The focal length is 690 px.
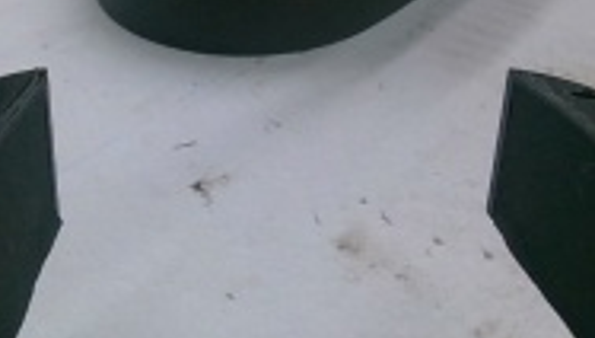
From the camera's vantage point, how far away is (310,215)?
0.714 ft

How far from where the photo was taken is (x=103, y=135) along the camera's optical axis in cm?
24.1

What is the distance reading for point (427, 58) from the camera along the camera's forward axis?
0.283m

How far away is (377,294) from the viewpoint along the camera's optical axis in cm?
19.7

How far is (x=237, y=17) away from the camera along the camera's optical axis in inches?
10.53

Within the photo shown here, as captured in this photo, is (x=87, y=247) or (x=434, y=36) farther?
(x=434, y=36)

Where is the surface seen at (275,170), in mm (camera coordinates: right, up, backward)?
(-8, 0, -231)

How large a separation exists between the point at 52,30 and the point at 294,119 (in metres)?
0.123

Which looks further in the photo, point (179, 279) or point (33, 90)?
point (179, 279)

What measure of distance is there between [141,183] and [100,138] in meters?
0.029

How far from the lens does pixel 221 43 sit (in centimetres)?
27.6

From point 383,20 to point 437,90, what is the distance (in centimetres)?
5.3

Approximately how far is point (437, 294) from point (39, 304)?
10.9 centimetres

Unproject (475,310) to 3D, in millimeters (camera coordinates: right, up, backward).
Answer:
(47, -37, -195)

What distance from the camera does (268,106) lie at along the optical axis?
0.841 feet

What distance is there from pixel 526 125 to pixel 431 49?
0.618 feet

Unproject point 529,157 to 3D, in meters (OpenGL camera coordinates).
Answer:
(0.033, 0.002, -0.106)

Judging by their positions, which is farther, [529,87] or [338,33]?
[338,33]

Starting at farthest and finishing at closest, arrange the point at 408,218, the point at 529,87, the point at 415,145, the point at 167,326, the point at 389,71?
the point at 389,71, the point at 415,145, the point at 408,218, the point at 167,326, the point at 529,87

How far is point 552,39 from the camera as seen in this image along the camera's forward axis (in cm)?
29.6

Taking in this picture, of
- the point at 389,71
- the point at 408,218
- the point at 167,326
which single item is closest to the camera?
the point at 167,326

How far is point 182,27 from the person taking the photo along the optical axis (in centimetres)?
27.4

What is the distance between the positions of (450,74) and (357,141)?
5.6cm
